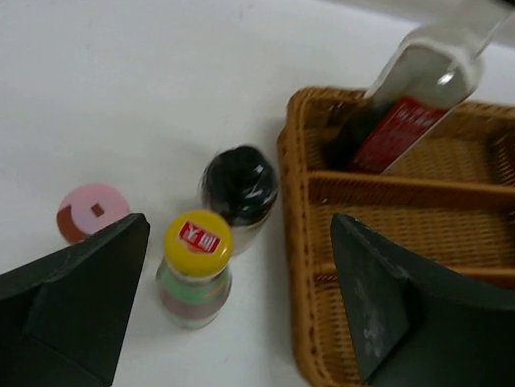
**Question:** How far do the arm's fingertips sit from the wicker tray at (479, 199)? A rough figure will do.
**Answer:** ~354 mm.

